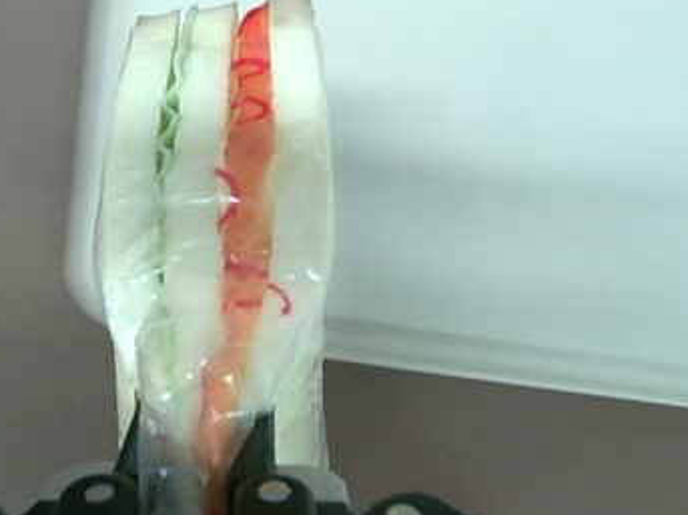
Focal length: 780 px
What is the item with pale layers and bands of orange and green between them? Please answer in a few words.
A sandwich
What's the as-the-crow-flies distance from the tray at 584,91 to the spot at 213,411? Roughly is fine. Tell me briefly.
Best guess: 300 millimeters.
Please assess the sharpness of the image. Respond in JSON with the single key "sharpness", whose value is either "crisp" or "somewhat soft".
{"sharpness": "somewhat soft"}
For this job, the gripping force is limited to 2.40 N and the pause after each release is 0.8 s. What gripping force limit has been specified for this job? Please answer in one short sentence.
The gripping force is limited to 2.40 N.
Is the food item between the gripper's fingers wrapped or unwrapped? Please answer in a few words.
Wrapped in clear film
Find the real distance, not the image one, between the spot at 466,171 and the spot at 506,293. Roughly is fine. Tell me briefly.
Estimated: 69 millimeters.
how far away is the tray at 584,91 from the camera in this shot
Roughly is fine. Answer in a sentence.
I'd estimate 381 millimeters.
